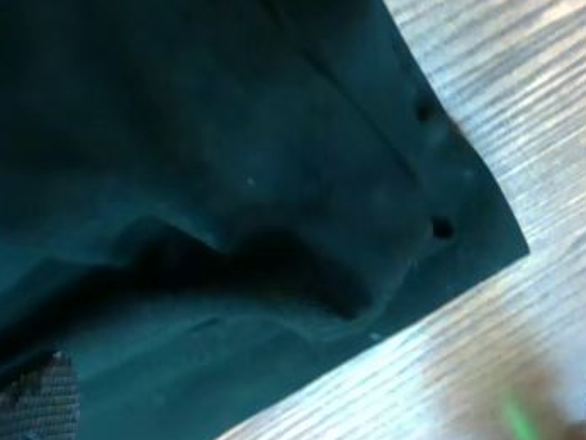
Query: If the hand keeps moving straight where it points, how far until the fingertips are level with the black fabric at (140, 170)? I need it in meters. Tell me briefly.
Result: 0.066m or so.
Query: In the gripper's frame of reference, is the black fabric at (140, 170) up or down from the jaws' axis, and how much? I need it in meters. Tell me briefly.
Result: Target offset 0.011m up.
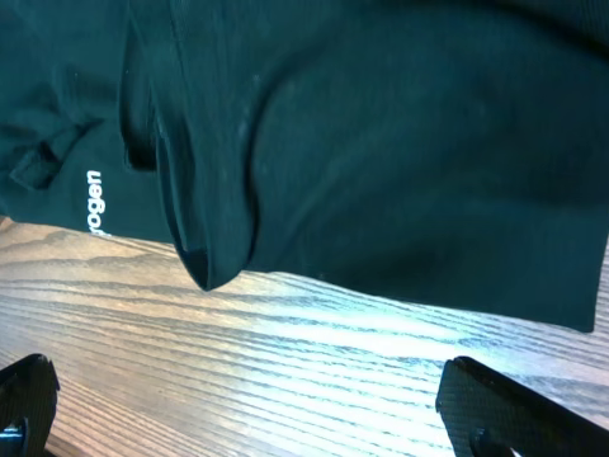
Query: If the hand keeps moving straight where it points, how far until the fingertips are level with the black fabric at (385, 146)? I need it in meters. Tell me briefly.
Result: 0.100m or so.
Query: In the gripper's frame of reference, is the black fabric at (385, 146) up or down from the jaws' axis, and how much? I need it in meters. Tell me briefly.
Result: Target offset 0.030m up.
